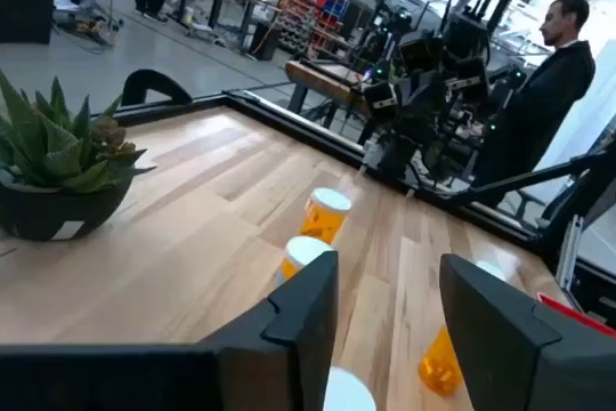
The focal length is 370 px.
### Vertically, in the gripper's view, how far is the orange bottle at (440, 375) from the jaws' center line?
Down 188 mm

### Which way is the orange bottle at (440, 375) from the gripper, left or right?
Right

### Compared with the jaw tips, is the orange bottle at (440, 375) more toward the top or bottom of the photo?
Bottom

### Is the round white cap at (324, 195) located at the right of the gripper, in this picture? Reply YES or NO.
NO

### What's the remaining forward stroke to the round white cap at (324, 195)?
~291 mm

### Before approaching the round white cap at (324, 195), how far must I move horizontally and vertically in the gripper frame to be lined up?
Left 51 mm, down 70 mm

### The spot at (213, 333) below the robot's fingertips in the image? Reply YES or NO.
YES

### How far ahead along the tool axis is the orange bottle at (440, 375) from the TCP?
~154 mm

